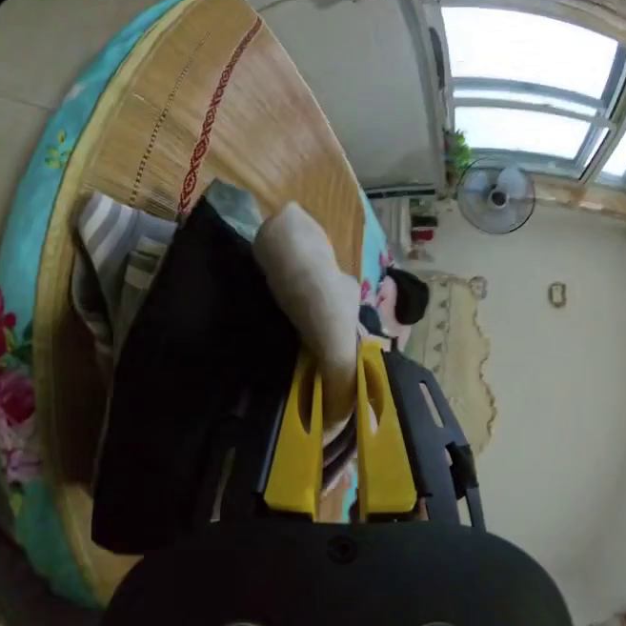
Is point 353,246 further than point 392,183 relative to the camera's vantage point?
No

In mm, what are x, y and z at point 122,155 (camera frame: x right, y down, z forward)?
(-223, -189, 240)

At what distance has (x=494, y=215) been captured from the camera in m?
1.718

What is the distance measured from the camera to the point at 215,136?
370 millimetres

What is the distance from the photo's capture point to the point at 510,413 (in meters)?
2.157

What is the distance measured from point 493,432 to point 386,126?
3.000 metres

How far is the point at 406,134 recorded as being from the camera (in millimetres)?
1792

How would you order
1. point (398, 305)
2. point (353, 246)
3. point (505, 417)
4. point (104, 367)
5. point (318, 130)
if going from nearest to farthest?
point (104, 367), point (318, 130), point (353, 246), point (398, 305), point (505, 417)

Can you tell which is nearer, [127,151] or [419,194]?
[127,151]

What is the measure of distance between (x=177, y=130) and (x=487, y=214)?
7.132 ft

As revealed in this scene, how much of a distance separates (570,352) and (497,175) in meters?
1.964

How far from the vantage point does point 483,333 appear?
2410 millimetres

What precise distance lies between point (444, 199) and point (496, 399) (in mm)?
2157

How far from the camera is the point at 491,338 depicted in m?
2.370

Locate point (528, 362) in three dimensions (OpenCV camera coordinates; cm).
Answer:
(221.4, 45.2, 216.4)

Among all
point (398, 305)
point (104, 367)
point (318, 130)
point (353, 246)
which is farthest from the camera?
point (398, 305)

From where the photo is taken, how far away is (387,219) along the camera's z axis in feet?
7.705

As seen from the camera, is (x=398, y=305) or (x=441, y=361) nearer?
(x=398, y=305)

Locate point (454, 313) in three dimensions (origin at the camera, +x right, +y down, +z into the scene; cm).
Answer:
(143.0, -1.7, 247.5)

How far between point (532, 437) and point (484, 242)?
2184mm

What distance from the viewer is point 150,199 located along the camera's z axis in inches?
11.32

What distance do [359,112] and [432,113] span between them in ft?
1.738

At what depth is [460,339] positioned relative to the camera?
7.936 ft
